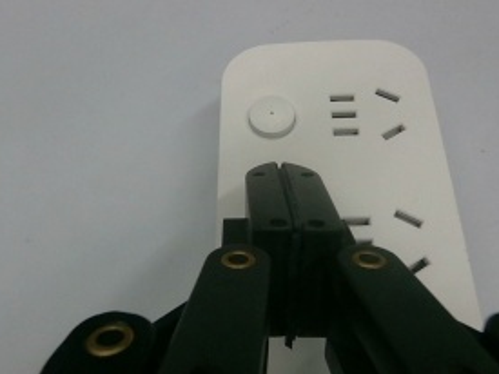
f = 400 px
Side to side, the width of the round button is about 0.6 in.
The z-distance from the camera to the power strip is 4.6 in.
